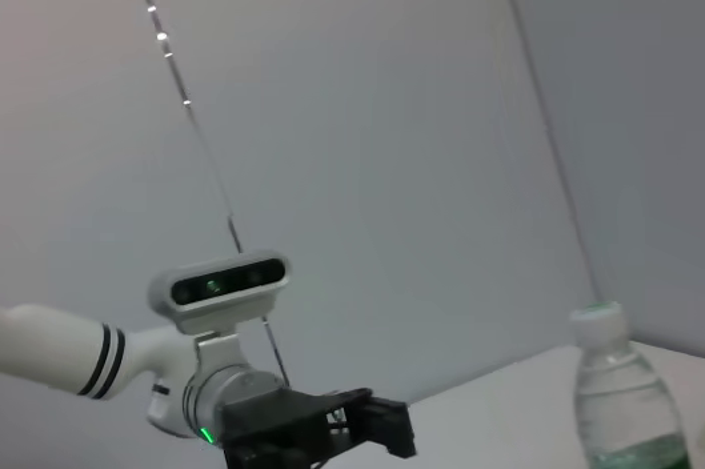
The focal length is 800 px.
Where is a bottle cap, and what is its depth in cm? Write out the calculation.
Pixel: (599, 325)
Edges: (592, 305), (605, 344)
Size in pixels = sqrt((605 - 592)**2 + (344 - 305)**2) = 41 px
Real size ~ 2.5 cm
Distance from the camera = focal length * real size / size in pixels = 800 * 2.5 / 41 = 48.8 cm
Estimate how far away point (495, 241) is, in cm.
99.9
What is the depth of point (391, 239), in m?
0.969
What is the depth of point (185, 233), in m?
0.910
